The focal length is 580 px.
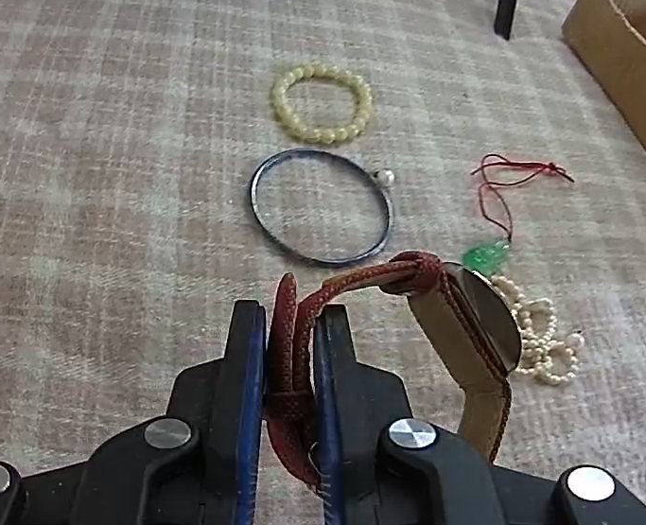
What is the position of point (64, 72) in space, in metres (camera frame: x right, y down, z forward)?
(-0.140, -0.100, 0.281)

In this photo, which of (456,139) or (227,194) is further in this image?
(456,139)

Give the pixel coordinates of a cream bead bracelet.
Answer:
[321,104]

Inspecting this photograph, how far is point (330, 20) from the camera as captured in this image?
0.368 meters

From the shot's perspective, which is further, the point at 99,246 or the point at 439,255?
the point at 439,255

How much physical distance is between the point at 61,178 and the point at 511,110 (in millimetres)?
280

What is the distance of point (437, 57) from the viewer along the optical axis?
372 mm

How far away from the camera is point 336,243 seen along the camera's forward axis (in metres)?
0.269

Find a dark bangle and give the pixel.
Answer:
(321, 209)

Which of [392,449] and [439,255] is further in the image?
[439,255]

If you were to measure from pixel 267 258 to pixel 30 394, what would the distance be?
4.57 inches

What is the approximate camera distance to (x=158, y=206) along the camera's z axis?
25.4 centimetres

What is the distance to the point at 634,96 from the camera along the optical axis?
1.239 feet

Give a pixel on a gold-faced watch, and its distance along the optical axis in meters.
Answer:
(459,332), 0.126 meters

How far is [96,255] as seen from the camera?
0.762 ft

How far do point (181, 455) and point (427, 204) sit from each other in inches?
9.41

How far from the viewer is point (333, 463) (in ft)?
0.251

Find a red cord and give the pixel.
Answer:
(499, 215)

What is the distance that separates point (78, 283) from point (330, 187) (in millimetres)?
130

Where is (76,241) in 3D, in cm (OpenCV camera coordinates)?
(-10.5, -0.7, 23.3)

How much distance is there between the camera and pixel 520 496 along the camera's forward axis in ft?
0.237

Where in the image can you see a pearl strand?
(544, 342)
